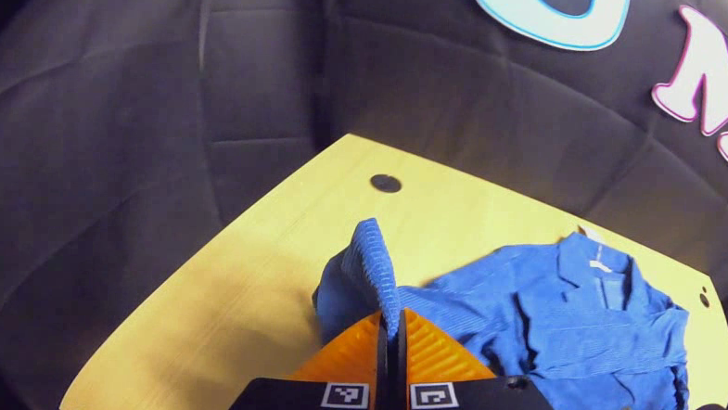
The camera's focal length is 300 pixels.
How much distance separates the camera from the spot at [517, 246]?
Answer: 38.5 cm
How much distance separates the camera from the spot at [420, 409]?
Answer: 5.9 cm
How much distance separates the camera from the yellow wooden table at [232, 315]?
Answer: 26.0 cm
